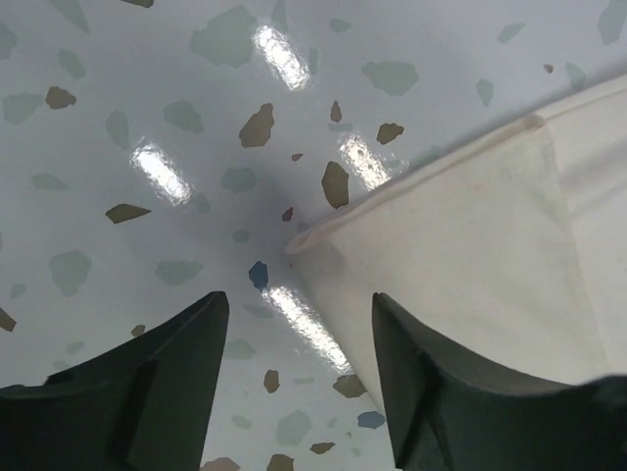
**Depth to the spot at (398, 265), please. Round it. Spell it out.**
Nineteen centimetres.

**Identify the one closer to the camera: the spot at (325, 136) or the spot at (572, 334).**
The spot at (325, 136).

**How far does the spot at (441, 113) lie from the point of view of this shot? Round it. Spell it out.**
Seventeen centimetres.

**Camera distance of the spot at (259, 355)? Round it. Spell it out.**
Nineteen centimetres.

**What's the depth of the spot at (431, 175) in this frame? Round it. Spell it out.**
Eighteen centimetres.

